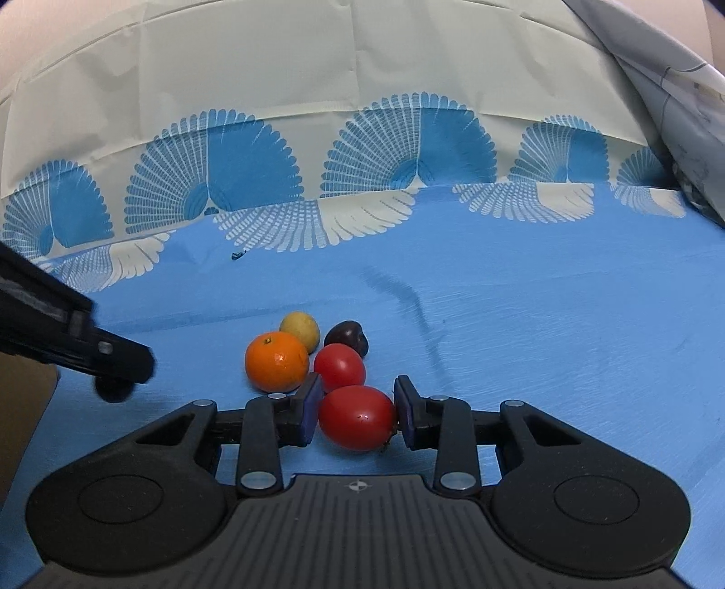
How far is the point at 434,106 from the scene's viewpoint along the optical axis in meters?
0.421

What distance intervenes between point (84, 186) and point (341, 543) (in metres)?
0.577

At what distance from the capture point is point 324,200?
0.399 m

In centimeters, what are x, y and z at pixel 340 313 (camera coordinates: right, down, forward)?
(-1.4, 0.8, 25.0)

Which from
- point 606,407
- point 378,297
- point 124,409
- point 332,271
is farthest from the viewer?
point 332,271

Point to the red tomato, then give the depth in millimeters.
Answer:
(356, 417), 123 millimeters

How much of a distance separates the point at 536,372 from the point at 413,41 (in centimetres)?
47.4

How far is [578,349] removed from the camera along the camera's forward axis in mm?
193

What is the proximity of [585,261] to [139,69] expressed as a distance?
2.073ft

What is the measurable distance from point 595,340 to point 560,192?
0.318 metres

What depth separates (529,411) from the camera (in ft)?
0.277

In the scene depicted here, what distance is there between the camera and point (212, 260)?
34.3 cm

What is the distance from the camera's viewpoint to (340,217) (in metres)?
0.394

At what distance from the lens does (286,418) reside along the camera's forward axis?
0.096 metres

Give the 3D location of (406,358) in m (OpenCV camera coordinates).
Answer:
(0.029, 0.035, 0.208)

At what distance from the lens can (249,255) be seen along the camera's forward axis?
0.344 metres

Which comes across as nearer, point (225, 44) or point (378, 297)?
point (378, 297)

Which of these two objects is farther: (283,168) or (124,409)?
(283,168)
